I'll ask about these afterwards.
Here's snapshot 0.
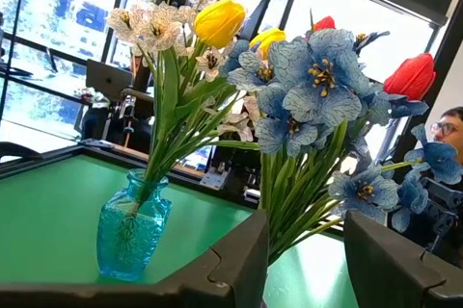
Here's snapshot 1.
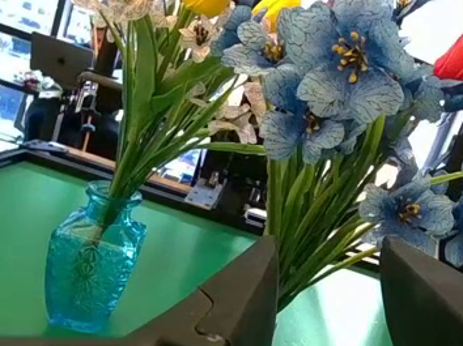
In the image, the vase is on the left.
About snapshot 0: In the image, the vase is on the left.
